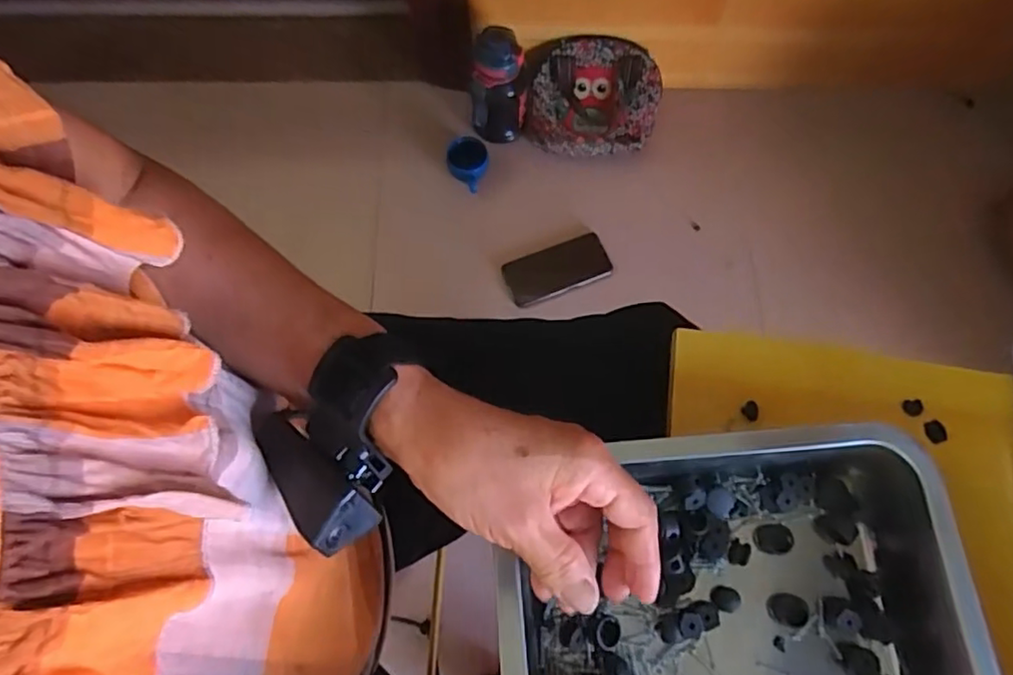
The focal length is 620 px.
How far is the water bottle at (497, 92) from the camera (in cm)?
92.2
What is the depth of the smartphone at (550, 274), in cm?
94.3
